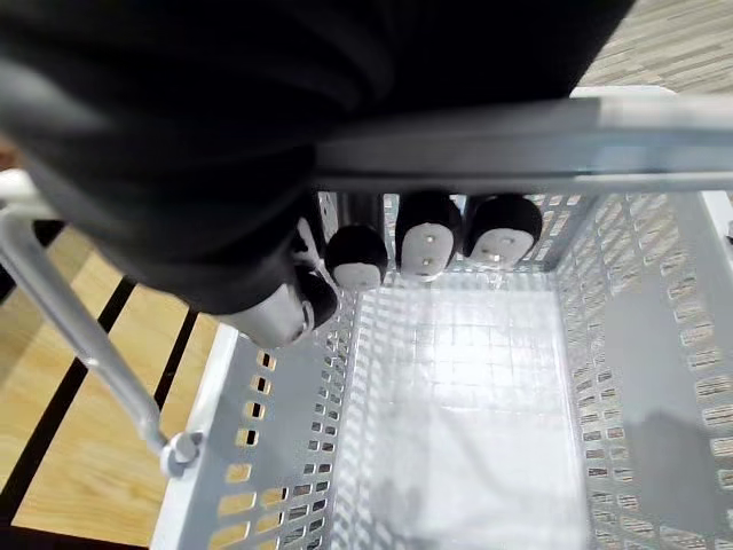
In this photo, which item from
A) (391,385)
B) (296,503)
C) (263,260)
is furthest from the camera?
(391,385)

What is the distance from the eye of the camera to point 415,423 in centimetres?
33.4

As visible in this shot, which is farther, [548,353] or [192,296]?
[548,353]

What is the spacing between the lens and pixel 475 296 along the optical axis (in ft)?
1.222

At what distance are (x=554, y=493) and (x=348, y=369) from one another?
0.206 meters

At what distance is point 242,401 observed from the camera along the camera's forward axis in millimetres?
198

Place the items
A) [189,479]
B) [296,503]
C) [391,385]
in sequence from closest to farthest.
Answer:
[189,479] → [296,503] → [391,385]

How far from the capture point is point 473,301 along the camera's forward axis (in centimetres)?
37.1

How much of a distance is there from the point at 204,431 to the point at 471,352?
0.262 m

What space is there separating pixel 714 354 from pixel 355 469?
0.275m

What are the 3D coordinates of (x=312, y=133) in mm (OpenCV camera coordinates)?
(-7, -26, 57)

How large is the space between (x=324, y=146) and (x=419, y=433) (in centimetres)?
31.7

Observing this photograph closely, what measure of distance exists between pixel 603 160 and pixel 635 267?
22.6cm

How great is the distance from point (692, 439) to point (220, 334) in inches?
10.44

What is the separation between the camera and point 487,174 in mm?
69

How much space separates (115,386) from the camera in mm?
137

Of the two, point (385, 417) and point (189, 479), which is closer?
point (189, 479)

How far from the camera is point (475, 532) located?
29.0 cm

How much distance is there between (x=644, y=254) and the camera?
0.228m

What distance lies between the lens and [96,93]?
4.0 centimetres

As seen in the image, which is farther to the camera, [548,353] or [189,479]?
[548,353]

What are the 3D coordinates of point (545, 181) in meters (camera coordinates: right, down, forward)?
(0.038, -0.022, 0.070)

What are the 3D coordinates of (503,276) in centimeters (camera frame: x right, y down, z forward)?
(15.8, -1.3, 37.4)
